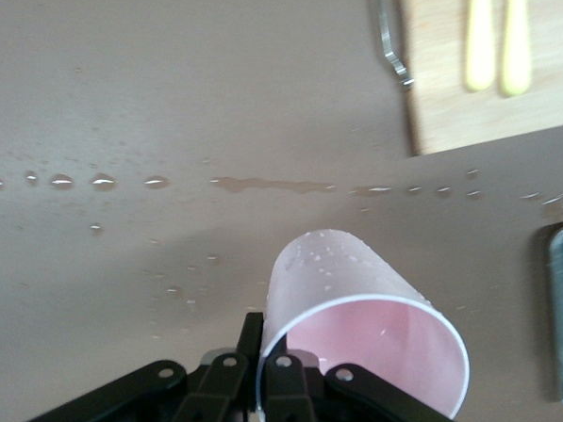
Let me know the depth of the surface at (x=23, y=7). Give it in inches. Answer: Depth: 11.7 in.
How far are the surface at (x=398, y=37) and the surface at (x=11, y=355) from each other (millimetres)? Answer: Straight line: 465 mm.
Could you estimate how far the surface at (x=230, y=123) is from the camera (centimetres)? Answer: It's roughly 32.3 cm from the lens.
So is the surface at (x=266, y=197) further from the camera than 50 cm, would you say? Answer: nope
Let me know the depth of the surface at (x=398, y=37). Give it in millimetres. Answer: I'd say 311 mm.
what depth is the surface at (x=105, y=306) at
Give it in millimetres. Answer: 351 mm.
